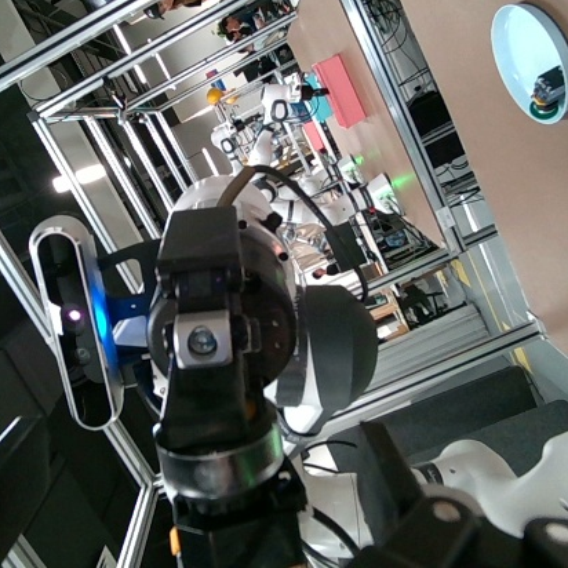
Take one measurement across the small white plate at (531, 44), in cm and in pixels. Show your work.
True span ~ 17.1 cm
Edge pixels: (516, 5), (554, 121)
Span in the image = sqrt((554 - 516)**2 + (121 - 5)**2) = 122 px
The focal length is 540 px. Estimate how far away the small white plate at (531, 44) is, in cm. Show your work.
Depth = focal length * true span / span in the image = 540 * 17.1 / 122 = 75.7 cm
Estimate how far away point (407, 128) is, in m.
1.84
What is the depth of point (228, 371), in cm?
24.6
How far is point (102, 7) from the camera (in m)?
1.21
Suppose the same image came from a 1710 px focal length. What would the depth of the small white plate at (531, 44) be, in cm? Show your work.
Depth = focal length * true span / span in the image = 1710 * 17.1 / 122 = 239.7 cm
